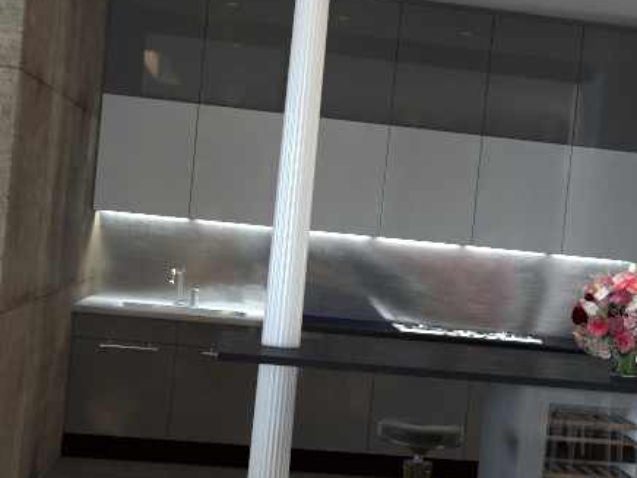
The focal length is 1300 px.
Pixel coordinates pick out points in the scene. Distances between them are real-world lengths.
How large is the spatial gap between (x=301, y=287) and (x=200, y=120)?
97.5 inches

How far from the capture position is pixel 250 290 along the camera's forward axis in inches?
340

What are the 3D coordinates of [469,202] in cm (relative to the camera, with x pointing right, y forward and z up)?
(97, 832, 24)

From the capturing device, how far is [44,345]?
269 inches

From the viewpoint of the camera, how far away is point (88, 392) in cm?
781

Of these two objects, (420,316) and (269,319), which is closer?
(269,319)

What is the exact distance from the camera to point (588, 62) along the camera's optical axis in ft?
27.4

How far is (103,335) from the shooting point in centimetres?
781

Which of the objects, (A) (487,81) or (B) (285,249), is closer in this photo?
(B) (285,249)

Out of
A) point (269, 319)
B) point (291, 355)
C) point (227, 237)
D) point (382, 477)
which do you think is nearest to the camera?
point (291, 355)

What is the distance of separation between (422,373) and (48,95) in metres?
2.22

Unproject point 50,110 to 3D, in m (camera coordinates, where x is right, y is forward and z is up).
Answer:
(-1.26, 6.36, 0.61)

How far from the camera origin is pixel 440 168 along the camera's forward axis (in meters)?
8.31

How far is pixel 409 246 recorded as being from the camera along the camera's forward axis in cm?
868

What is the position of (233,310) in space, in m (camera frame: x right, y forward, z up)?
(-0.54, 8.45, -0.46)

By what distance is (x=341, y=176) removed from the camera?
326 inches

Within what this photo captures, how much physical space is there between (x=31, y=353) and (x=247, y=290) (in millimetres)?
2388

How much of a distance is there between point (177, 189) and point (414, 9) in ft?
6.15

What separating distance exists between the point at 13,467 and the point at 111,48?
2.99 m

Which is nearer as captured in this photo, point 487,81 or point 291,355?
point 291,355

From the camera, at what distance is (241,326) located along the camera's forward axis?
7848mm

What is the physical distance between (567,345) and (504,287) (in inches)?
33.2

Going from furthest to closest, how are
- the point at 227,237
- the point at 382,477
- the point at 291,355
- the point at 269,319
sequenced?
the point at 227,237 → the point at 382,477 → the point at 269,319 → the point at 291,355
